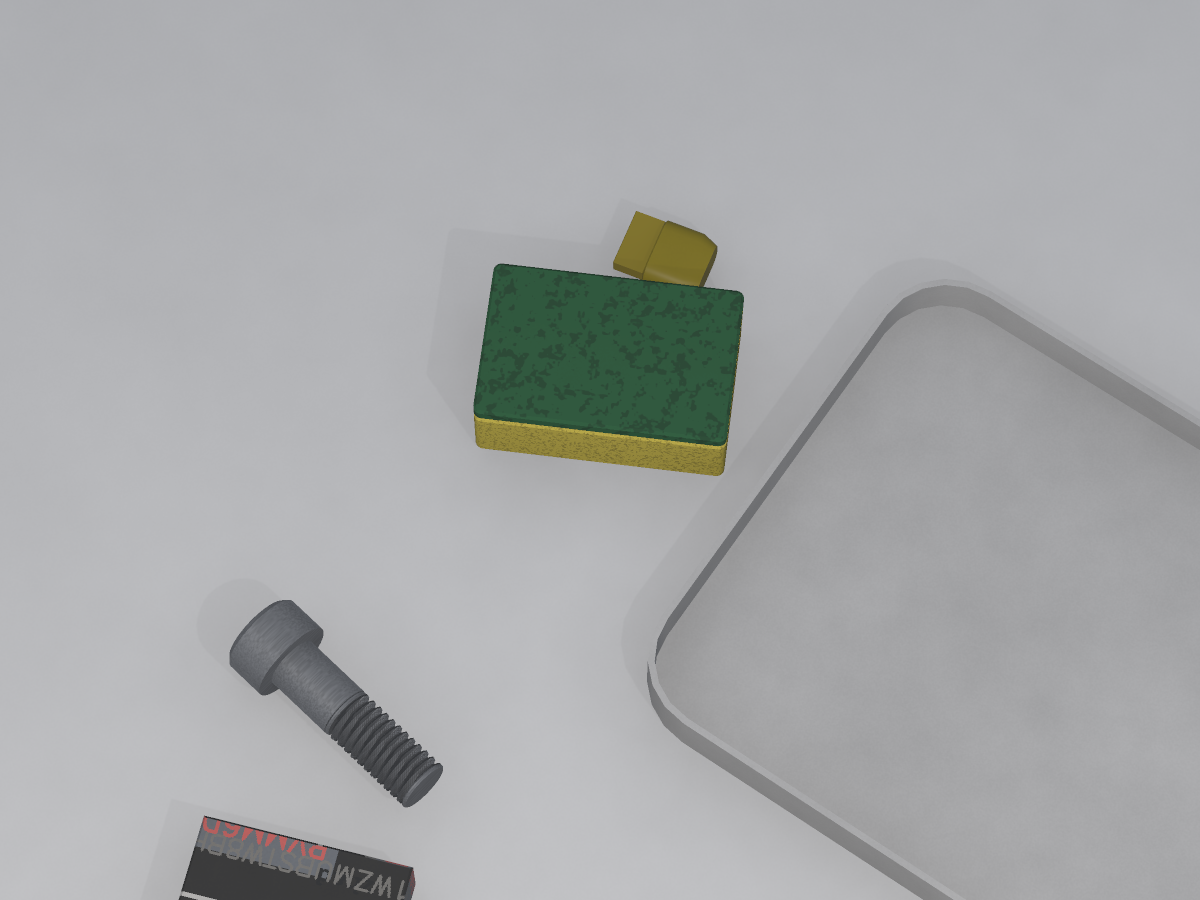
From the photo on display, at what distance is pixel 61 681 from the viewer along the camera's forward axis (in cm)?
142.2

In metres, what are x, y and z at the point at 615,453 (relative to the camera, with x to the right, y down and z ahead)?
(0.005, 0.001, 1.440)

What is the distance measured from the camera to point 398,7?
1519 millimetres

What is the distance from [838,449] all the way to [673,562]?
0.072 m

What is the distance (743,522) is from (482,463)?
97 mm

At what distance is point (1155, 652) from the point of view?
1423 millimetres

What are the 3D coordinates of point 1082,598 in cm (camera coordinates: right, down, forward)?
(16.9, 5.2, 143.0)

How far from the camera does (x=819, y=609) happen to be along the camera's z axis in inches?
56.25

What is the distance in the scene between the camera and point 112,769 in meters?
1.410

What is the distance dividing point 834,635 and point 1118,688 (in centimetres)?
10.0

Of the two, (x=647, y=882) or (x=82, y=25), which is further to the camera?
(x=82, y=25)

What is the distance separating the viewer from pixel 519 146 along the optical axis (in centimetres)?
149.8

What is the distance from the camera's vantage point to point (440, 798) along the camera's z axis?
1406 mm

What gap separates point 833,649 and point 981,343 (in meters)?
0.129

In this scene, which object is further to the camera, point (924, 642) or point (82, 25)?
point (82, 25)

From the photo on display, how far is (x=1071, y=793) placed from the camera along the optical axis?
1404mm

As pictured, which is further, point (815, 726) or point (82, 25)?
point (82, 25)

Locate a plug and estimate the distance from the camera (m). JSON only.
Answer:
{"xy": [665, 252], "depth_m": 1.465}
